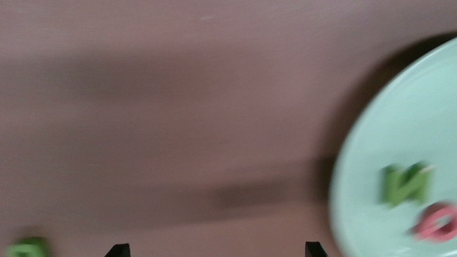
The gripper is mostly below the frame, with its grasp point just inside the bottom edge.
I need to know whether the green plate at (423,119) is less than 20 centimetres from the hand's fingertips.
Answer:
Yes
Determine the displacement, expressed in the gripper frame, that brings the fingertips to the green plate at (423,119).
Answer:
13.6 centimetres to the right; 6.9 centimetres up; 4.1 centimetres forward
